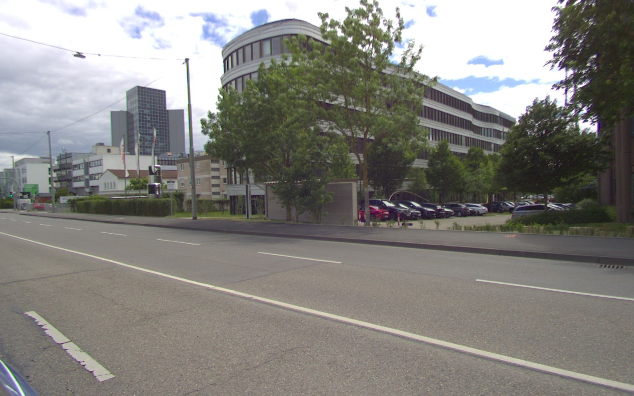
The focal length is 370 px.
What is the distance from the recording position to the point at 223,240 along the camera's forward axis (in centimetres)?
1416

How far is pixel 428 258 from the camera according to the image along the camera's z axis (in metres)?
9.23

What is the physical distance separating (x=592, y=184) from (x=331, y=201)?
106 feet

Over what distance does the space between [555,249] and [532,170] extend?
17.4 metres

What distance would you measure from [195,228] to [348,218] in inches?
321

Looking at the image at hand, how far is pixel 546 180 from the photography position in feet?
82.0

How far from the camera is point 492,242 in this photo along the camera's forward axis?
35.0 feet

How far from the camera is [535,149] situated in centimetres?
2421

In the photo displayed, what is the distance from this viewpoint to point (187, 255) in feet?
34.1

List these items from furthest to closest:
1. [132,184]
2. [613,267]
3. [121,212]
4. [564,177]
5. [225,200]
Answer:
[132,184] → [225,200] → [121,212] → [564,177] → [613,267]

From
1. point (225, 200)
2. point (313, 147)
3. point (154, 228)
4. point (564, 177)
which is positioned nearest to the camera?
point (313, 147)

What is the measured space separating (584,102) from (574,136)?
40.9 feet

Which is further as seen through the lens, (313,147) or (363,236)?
(313,147)

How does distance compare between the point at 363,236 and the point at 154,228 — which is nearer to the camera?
the point at 363,236

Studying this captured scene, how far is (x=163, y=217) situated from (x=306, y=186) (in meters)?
14.9

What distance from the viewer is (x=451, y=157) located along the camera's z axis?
51033 millimetres

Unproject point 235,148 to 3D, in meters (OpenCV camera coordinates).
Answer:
(-4.51, -2.64, 20.61)

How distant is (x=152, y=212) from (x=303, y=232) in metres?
19.6

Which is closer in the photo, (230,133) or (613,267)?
(613,267)

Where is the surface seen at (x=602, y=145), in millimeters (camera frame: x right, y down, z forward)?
(18173, -3265, 24099)

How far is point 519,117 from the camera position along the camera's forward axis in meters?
27.8

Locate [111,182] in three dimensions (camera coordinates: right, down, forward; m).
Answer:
(-43.66, -3.30, 78.99)

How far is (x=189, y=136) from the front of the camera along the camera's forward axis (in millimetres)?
23835
